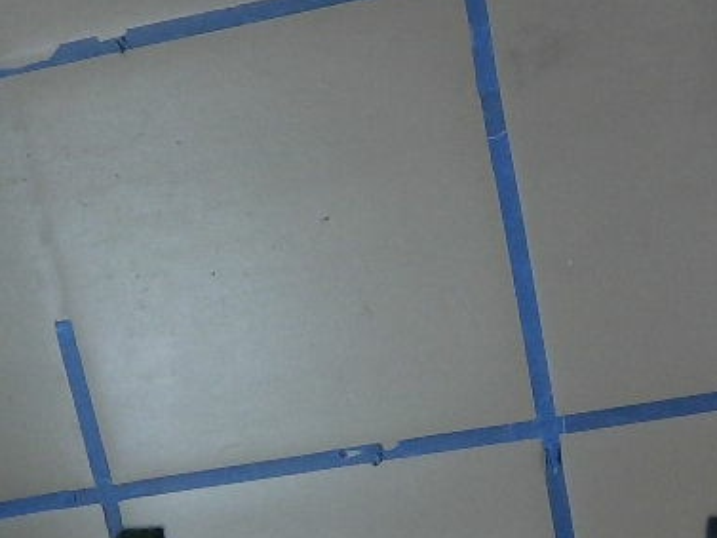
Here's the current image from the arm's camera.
What is the true 3D distance from the spot at 664,430 to the spot at 278,73? Measure in millimeters. Leave out the unit.
Answer:
273
Find the real distance, not the image one, between the spot at 232,242 and the spot at 236,519. Measure in millimeters. Leave out the unit.
Answer:
157
Camera distance of the spot at 664,430? Measure in millimeters. Leave out the unit.
Answer:
463
how far away is the spot at 309,232 from the spot at 600,19
Measure in millimeters. Leave out the unit.
Answer:
181
